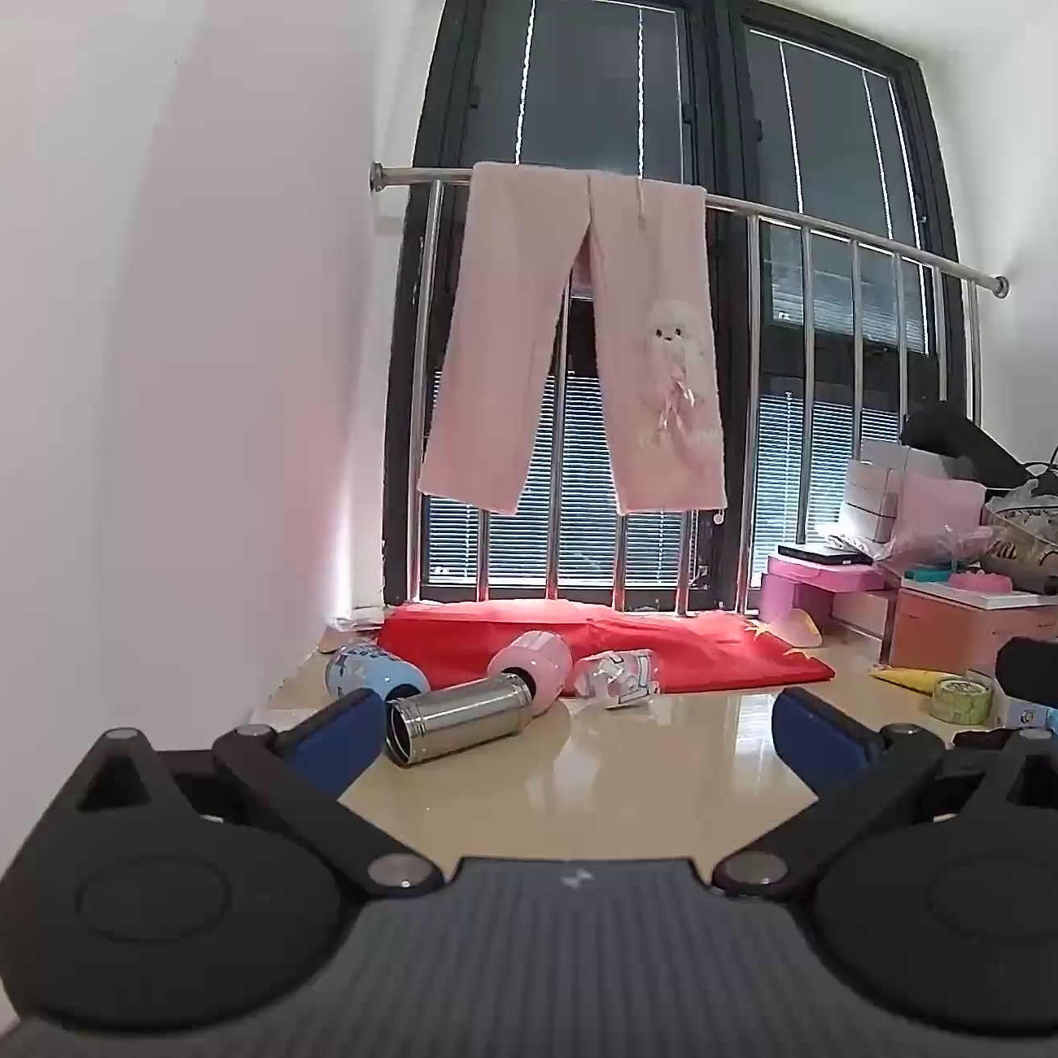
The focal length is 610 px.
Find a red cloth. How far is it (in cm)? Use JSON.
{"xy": [706, 652], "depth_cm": 93.3}
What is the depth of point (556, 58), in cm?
117.5
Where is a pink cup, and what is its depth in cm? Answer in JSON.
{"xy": [539, 659], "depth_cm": 68.2}
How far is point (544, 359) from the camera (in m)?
1.062
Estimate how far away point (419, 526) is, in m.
1.130
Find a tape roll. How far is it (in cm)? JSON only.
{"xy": [955, 699], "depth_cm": 62.7}
